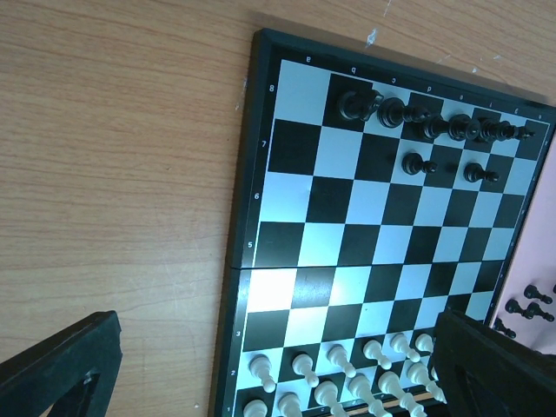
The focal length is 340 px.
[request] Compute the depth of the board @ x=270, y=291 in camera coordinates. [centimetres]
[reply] approximately 23.1 centimetres
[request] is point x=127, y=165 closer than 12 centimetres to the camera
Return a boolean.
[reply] false
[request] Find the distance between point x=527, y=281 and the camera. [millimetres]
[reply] approximately 370 millimetres
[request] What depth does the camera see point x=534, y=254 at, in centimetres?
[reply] approximately 36.1 centimetres
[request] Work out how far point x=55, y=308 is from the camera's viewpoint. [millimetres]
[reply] approximately 199 millimetres
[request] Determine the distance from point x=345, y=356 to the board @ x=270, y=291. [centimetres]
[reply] approximately 9.0 centimetres
